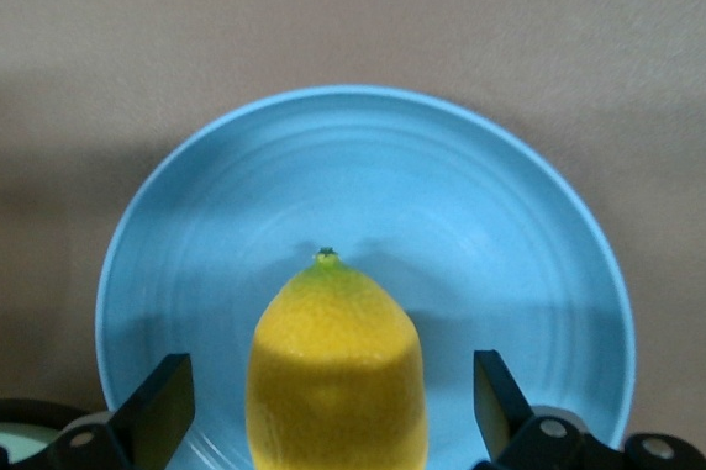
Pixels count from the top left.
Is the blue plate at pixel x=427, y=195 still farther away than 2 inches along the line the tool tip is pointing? No.
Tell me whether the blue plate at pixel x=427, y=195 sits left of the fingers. No.
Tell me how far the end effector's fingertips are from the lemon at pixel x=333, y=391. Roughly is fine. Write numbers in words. One inch.
